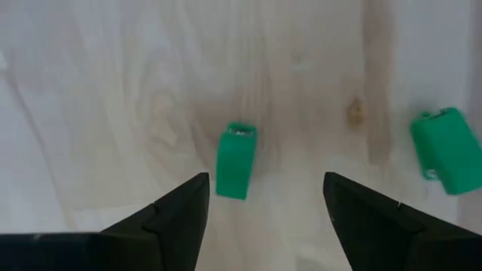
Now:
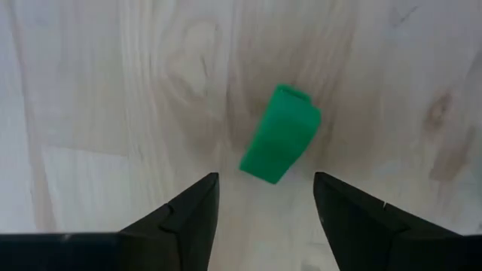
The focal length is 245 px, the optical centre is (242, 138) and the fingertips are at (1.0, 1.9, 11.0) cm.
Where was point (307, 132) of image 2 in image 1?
[252, 155]
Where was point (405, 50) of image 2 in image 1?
[311, 75]
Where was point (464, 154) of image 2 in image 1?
[388, 137]
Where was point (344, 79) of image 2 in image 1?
[274, 107]
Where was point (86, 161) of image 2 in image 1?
[106, 215]
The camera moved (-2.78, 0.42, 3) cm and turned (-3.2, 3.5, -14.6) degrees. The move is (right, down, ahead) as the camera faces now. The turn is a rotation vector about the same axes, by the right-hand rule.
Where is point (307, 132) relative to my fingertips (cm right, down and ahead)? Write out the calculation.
Same point in image 1: (252, 155)
Lens distortion: small
With the camera's turn undone = (252, 155) rotated by (3.2, -3.5, 14.6) degrees = (234, 142)
Disparity in x = 234 − 307 = -73 px
Pixels from centre = 234 − 242 = -8 px
Depth = (focal length × move right − pixels from centre × move ahead) / disparity = (245 × (-2.78) − (-8) × 3) / (-73) = (-681.1 − (-24)) / (-73) = -657.1 / (-73) = 9.0 cm
Right of the camera = (x − centre x) × depth / focal length = (307 − 242) × 9.0 / 245 = 2.4 cm
Down from the camera = (y − centre y) × depth / focal length = (132 − 138) × 9.0 / 245 = -0.2 cm
From the fingertips = (right, down, depth) − fingertips = (2.4, -0.2, 9.0) − (1.0, 1.9, 11.0) = (1.4, -2.1, -2.0) cm
Between the fingers? no
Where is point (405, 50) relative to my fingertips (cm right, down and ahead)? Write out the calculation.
Same point in image 1: (311, 75)
Lens distortion: small
With the camera's turn undone = (311, 75) rotated by (3.2, -3.5, 14.6) degrees = (311, 79)
Disparity in x = 311 − 405 = -94 px
Pixels from centre = 311 − 242 = 69 px
Depth = (focal length × move right − pixels from centre × move ahead) / disparity = (245 × (-2.78) − 69 × 3) / (-94) = (-681.1 − 207) / (-94) = -888.1 / (-94) = 9.4 cm
Right of the camera ≈ 6.4 cm
Down from the camera ≈ -3.5 cm
From the fingertips = (right, down, depth) − fingertips = (6.4, -3.5, 9.4) − (1.0, 1.9, 11.0) = (5.4, -5.4, -1.6) cm
Between the fingers? no
